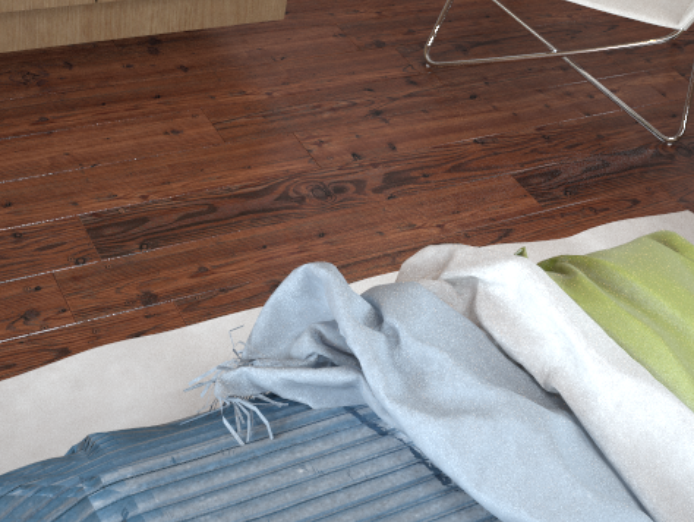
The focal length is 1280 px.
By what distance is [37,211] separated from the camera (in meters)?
2.37

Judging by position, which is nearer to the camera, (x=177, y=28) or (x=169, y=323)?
(x=169, y=323)

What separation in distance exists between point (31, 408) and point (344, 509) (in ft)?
2.10

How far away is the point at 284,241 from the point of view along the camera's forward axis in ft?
7.88

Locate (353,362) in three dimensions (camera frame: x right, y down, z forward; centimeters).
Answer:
(1, 12, 169)

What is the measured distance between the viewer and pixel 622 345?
66.6 inches

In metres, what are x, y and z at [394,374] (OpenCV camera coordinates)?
(0.06, 0.13, 1.61)

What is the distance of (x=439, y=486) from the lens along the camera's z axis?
1.59 m

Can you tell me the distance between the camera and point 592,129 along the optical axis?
287cm

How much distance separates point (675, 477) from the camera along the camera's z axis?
62.2 inches

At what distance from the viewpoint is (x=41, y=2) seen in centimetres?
247

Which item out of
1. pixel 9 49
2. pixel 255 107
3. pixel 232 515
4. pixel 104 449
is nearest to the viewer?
pixel 232 515

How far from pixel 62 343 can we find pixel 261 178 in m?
0.57

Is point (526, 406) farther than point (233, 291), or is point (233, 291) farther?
point (233, 291)

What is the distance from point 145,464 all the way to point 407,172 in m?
1.18

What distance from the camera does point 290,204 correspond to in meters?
2.49

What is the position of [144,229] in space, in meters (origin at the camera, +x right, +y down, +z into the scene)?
(-0.36, -0.06, 2.37)

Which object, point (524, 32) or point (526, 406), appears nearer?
point (526, 406)

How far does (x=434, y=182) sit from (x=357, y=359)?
0.96m

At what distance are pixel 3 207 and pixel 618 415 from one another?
1.24m

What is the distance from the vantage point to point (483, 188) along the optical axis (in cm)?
262

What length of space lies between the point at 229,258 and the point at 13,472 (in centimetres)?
77

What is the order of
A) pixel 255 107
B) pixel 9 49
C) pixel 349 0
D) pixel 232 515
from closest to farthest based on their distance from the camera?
1. pixel 232 515
2. pixel 9 49
3. pixel 255 107
4. pixel 349 0
